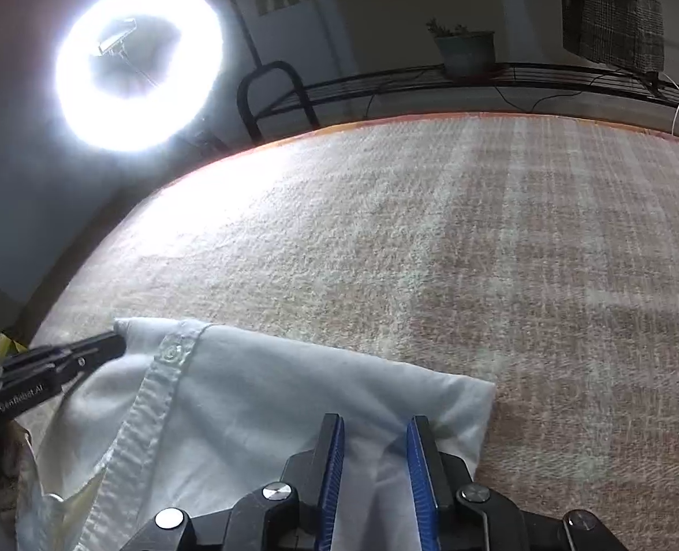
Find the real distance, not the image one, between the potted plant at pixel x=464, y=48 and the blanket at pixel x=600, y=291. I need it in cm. 78.0 centimeters
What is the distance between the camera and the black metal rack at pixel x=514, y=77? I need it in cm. 69.8 centimeters
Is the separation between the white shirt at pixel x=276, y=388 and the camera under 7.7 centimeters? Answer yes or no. no
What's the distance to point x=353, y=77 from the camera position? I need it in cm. 100.8 centimeters
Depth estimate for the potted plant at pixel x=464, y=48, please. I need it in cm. 66.9 centimeters
